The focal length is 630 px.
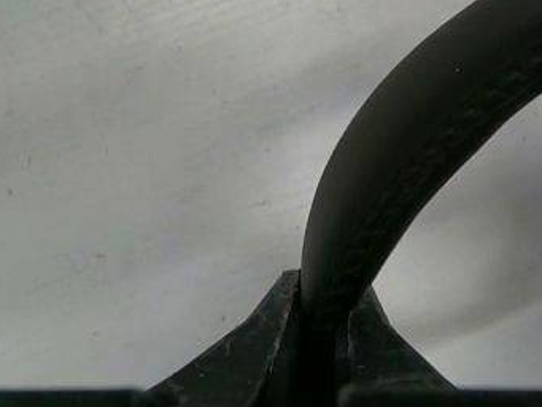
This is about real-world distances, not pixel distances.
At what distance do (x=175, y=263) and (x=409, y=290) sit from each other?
0.090 metres

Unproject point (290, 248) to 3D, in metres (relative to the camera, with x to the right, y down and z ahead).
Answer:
(0.007, 0.017, 0.229)

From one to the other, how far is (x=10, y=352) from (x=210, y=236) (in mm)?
79

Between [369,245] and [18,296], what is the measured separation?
0.159 meters

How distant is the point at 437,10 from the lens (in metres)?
0.215

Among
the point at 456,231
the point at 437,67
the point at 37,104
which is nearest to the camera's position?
the point at 437,67

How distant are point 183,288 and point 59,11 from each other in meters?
0.099

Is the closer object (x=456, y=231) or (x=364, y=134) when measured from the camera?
(x=364, y=134)

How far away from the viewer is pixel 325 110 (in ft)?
0.717

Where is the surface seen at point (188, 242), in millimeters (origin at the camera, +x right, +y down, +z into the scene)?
(-28, 14, 224)

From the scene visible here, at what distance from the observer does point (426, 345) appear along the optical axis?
0.248m

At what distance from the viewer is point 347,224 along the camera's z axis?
0.101m

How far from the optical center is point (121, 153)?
0.213m

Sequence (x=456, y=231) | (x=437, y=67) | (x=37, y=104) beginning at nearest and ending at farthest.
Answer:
(x=437, y=67) < (x=37, y=104) < (x=456, y=231)

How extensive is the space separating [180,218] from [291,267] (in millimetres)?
44

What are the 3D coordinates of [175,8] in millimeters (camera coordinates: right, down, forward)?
(-30, -62, 204)

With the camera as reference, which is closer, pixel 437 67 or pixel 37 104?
pixel 437 67

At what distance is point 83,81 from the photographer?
206 millimetres

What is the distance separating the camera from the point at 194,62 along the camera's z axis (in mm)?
209

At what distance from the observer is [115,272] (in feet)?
0.731

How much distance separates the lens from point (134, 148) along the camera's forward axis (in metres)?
0.213

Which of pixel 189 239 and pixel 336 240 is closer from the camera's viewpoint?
pixel 336 240

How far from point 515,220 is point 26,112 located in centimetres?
18.0
